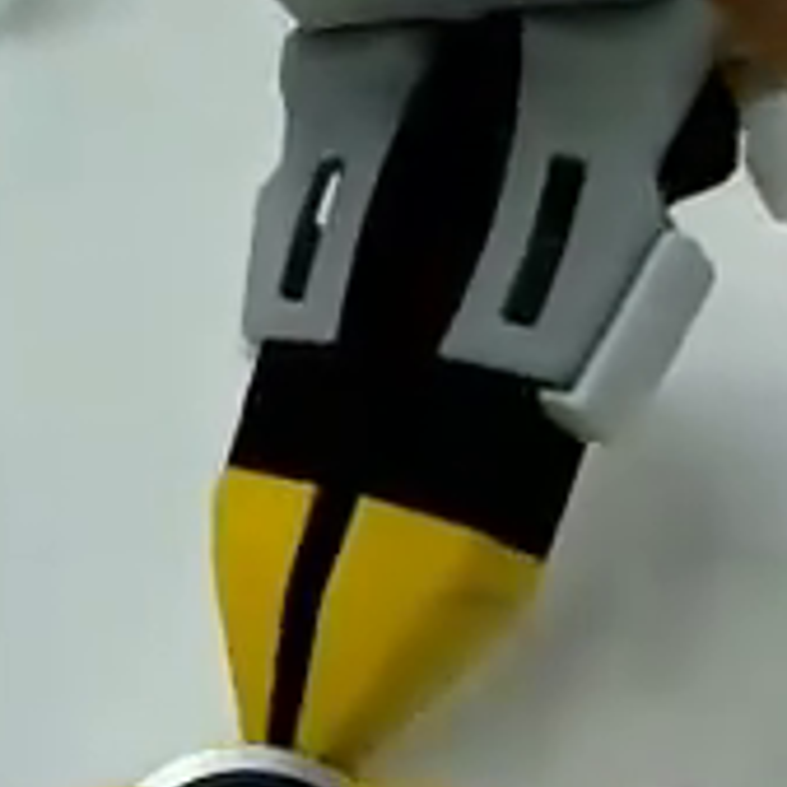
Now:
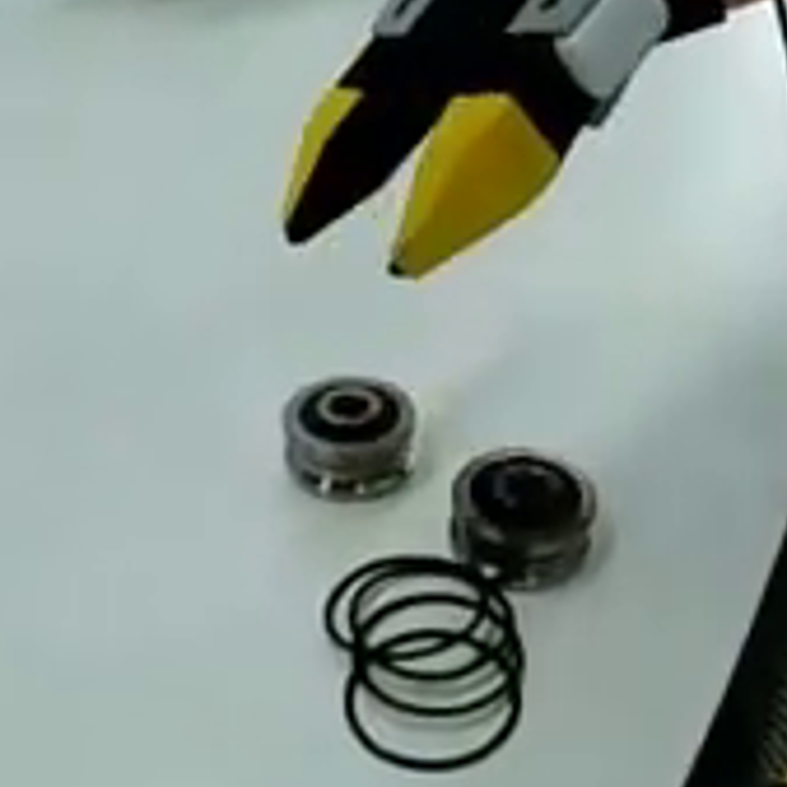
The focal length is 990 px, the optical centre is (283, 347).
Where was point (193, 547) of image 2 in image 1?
out of view
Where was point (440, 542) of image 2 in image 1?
out of view
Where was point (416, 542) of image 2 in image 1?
out of view
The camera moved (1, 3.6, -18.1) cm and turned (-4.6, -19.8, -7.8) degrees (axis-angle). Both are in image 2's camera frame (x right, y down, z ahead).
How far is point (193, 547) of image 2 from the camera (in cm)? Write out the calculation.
Match in image 1: out of view, so can't triangulate
Depth by eye ≈ 28.7 cm
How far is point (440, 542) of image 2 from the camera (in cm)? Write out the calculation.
Match in image 1: out of view, so can't triangulate
Depth by eye ≈ 28.2 cm
